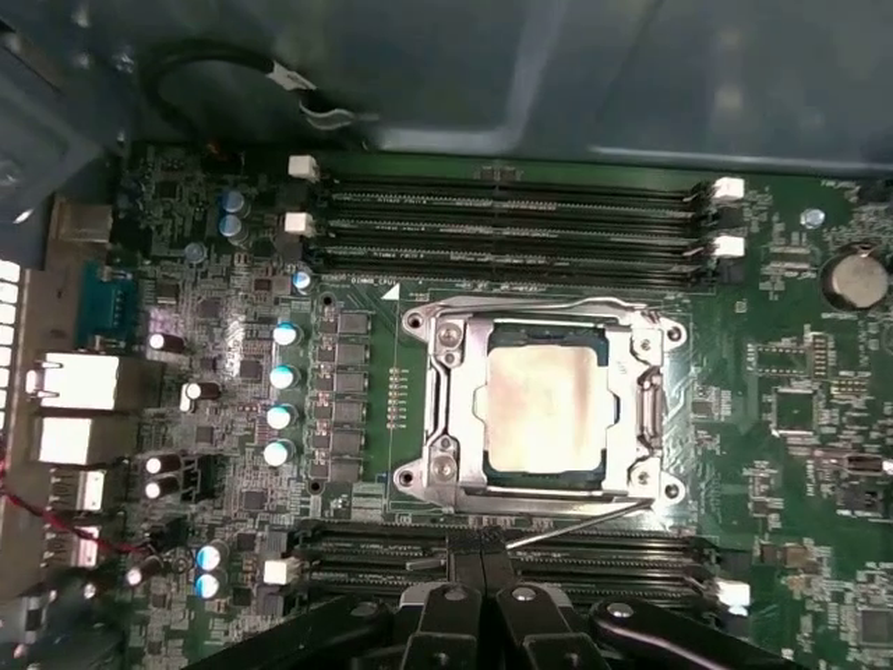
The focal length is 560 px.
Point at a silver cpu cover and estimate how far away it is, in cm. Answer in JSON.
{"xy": [525, 408], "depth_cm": 19.0}
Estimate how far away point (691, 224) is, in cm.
20.0
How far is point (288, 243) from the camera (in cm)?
18.4
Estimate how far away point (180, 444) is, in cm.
19.5
